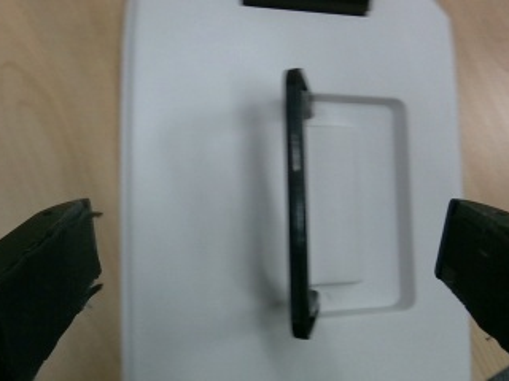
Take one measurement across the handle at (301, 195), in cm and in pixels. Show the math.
Real span ≈ 10.4 cm
Edges: (298, 68), (305, 338)
Apparent span = √((305 - 298)² + (338 - 68)²) = 270 px
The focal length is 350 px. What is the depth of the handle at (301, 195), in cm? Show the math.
Depth = focal length · real span / apparent span = 350 · 10.4 / 270 = 13.5 cm
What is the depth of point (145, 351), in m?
0.151
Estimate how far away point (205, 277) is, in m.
0.158
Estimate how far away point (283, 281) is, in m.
0.164
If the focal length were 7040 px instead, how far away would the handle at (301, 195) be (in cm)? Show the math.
Depth = focal length · real span / apparent span = 7040 · 10.4 / 270 = 271.2 cm
